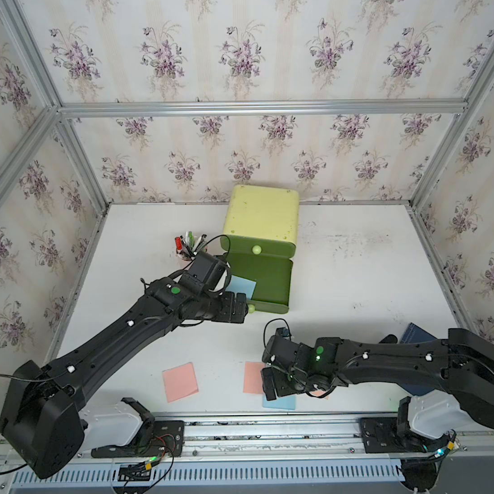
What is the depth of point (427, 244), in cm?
115.4
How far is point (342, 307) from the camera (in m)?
0.972
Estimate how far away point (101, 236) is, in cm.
113.9
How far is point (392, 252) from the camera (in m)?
1.103
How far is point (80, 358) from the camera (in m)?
0.443
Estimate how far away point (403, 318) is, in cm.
94.2
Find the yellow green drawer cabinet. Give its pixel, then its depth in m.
(260, 222), 0.890 m
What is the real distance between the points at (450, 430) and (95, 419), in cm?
60.1
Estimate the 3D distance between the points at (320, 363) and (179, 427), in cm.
40.1
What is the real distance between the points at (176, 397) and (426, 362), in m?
0.590
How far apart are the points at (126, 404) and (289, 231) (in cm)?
53.0
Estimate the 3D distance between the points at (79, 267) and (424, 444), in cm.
106.9
